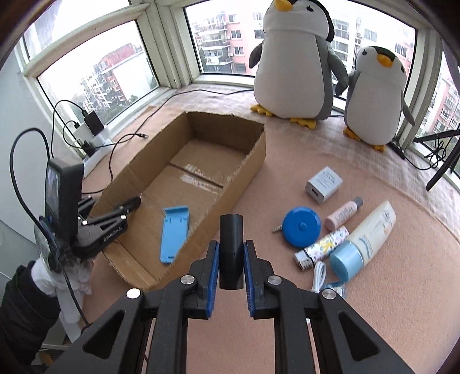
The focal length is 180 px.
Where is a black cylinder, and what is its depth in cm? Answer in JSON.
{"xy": [231, 253], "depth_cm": 11.5}
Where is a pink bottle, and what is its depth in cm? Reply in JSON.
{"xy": [343, 214], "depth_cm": 19.7}
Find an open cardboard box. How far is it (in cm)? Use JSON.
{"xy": [253, 161], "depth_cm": 22.6}
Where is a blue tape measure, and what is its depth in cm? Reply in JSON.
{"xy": [301, 226], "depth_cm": 20.1}
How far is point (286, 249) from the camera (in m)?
0.207
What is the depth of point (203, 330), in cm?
16.7
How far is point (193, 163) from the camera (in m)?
0.299
